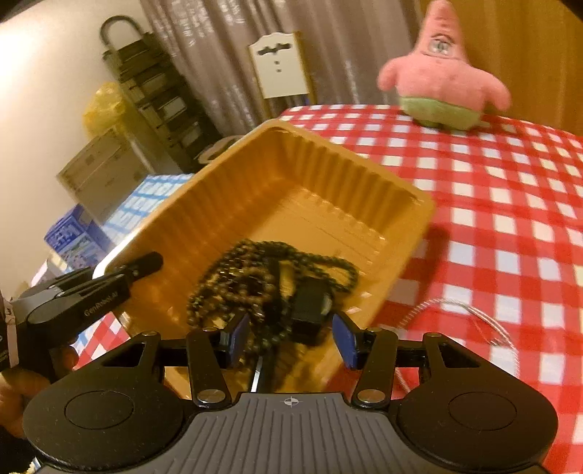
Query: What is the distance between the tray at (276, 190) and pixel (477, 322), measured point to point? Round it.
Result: The distance is about 26 cm.
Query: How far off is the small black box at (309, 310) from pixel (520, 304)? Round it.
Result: Close to 20 cm.
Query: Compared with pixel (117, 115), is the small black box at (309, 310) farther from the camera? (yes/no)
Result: no
